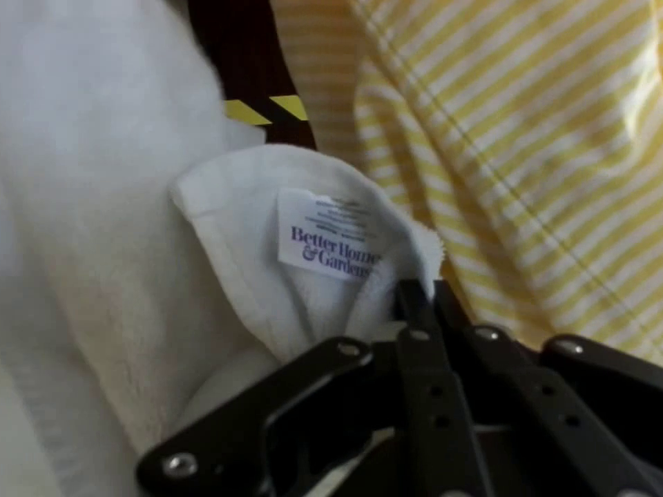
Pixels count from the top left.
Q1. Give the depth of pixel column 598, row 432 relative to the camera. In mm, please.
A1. 85 mm from the camera.

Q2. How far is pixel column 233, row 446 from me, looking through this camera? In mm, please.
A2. The depth is 89 mm.

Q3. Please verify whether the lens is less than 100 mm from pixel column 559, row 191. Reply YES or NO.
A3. NO.

